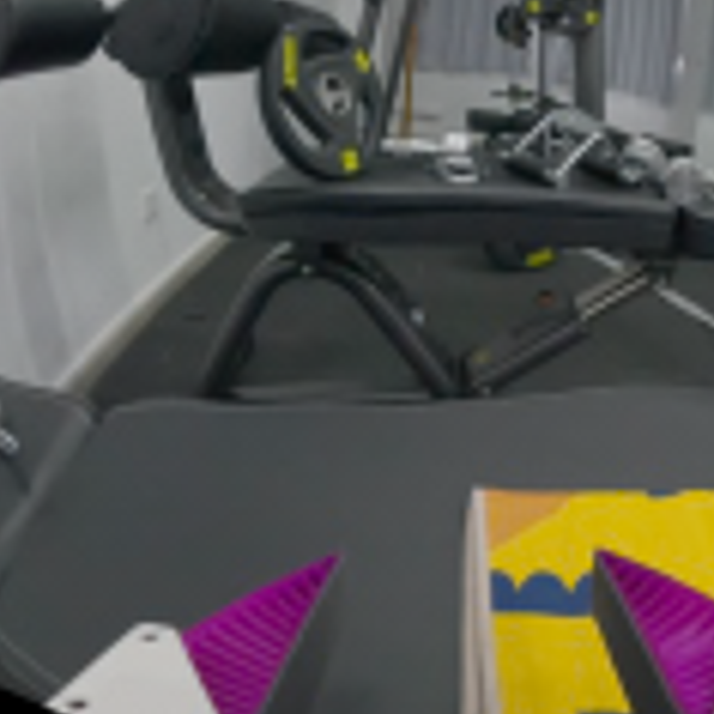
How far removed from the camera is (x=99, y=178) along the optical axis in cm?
129.4

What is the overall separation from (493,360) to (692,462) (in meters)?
0.663

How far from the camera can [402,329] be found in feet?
3.040

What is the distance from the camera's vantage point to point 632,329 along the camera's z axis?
5.148ft

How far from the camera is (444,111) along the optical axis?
418.9 centimetres

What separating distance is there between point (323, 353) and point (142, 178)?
81.9 centimetres

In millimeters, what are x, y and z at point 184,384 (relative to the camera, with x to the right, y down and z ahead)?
(-460, 69, 1348)

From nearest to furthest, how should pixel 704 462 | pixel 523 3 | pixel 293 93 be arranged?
pixel 704 462
pixel 293 93
pixel 523 3

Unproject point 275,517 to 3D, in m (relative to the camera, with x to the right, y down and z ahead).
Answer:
(-0.053, 0.096, 0.313)

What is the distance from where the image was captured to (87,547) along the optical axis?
0.949ft

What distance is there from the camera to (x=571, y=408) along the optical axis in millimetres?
379

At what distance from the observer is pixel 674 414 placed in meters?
0.362

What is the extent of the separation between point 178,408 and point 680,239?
2.465 ft

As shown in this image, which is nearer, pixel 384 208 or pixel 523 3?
pixel 384 208

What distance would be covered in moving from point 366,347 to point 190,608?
4.240ft

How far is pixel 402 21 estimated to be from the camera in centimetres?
290.9

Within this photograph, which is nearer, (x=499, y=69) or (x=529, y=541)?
(x=529, y=541)

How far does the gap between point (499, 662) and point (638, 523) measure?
132 mm

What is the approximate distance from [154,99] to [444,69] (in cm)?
393.3

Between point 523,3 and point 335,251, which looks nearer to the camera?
point 335,251

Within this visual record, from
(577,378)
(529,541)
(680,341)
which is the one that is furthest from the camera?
(680,341)

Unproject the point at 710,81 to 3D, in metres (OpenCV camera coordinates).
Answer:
(3.037, -2.568, 3.509)

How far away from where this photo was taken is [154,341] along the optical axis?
1.539 m
